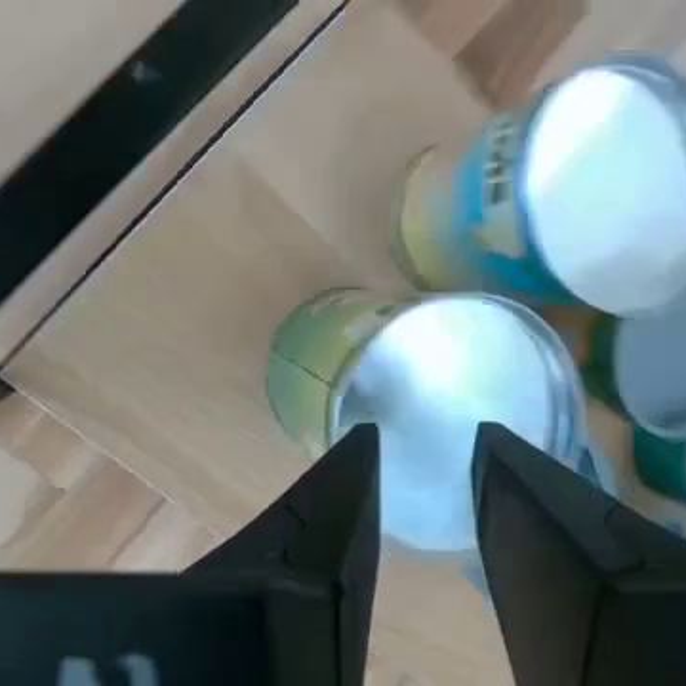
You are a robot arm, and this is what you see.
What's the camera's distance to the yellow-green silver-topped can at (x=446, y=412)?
14.7 cm
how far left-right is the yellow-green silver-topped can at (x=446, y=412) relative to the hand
right 0.8 cm
